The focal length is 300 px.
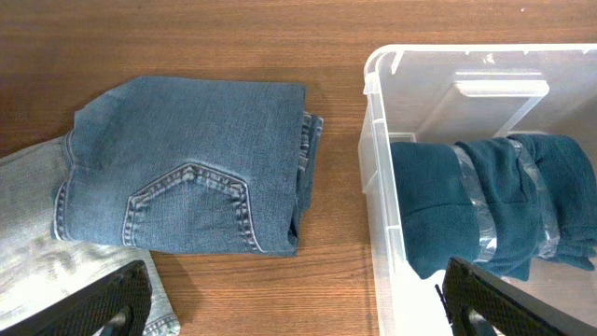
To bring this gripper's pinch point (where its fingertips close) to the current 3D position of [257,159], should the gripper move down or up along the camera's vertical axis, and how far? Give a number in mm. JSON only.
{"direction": "up", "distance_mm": 43}

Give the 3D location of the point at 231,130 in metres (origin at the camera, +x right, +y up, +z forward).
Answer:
(-0.070, 0.040, 0.314)

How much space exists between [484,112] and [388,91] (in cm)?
10.7

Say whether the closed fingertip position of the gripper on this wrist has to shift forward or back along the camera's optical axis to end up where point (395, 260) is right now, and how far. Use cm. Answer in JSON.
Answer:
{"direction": "forward", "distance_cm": 10.0}

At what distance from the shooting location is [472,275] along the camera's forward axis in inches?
3.19

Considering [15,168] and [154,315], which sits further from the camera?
[15,168]

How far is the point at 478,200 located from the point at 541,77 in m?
0.14

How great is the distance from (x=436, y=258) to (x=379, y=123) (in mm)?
120

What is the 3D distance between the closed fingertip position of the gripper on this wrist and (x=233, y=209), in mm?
198

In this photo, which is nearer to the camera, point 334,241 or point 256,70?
point 334,241

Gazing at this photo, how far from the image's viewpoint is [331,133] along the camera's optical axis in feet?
1.25

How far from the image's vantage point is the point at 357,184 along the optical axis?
35.5cm

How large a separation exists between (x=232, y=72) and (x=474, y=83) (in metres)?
0.29

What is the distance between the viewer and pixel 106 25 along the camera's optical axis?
447 mm

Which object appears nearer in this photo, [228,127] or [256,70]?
[228,127]

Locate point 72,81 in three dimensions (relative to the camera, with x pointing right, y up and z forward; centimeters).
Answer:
(-31.0, 11.9, 40.8)

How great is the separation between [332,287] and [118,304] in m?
0.26

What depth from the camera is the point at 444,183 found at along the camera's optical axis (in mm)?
270

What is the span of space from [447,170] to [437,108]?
0.261 feet

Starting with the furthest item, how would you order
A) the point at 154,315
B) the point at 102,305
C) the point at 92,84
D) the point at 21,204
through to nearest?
the point at 92,84 > the point at 21,204 > the point at 154,315 > the point at 102,305

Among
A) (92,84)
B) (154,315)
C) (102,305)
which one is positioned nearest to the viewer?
(102,305)

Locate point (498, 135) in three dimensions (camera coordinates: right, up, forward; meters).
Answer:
(0.240, 0.040, 0.362)

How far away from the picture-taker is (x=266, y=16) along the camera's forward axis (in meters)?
0.45

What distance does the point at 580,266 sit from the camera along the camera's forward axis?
27.7 centimetres

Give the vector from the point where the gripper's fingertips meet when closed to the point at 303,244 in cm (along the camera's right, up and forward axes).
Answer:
(0.6, -4.8, 23.4)

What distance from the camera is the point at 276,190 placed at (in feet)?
0.92

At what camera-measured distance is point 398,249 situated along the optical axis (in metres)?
0.20
